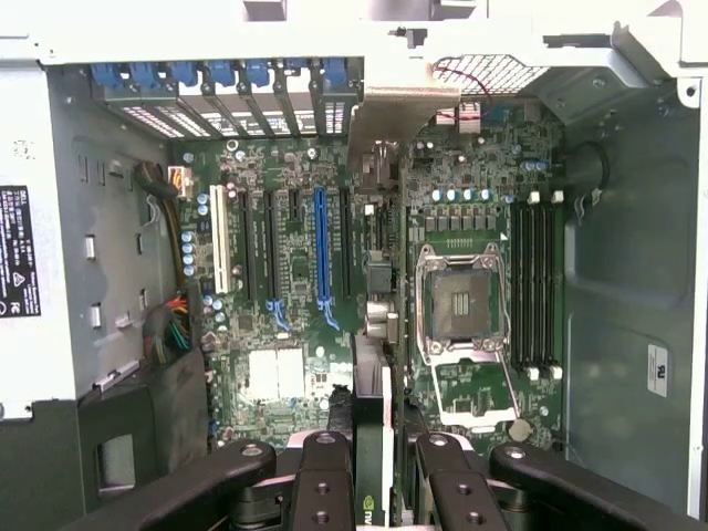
range to the spot at (216,300): 35.6cm
measured depth of the spot at (548,377): 36.4cm
distance the spot at (422,248) to the spot at (526,71): 15.1cm
the spot at (263,139) range from camera: 35.5cm
the spot at (422,248) z-depth: 36.7cm
the spot at (526,71) z-depth: 27.5cm
the spot at (590,274) observed depth: 34.1cm
range to the spot at (584,259): 35.0cm
